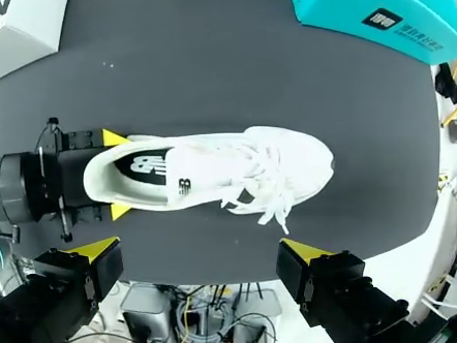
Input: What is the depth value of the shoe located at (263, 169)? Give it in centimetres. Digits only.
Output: 21.2
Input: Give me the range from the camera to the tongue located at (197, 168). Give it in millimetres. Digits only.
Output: 198
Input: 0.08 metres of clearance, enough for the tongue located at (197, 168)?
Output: yes
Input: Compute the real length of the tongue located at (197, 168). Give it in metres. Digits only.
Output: 0.076
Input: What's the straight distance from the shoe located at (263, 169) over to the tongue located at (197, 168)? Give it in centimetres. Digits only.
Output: 6.6
